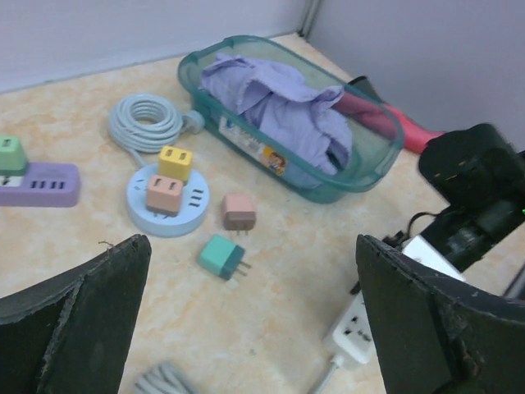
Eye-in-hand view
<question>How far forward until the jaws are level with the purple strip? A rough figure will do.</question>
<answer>I'd say 20 centimeters.</answer>
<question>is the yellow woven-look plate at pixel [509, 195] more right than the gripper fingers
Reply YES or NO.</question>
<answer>I don't see a yellow woven-look plate.</answer>
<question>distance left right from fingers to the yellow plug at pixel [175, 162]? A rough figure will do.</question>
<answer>10 centimeters to the left or so.</answer>
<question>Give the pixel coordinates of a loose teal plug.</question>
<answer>[221, 256]</answer>
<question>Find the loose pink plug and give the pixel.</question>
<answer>[238, 211]</answer>
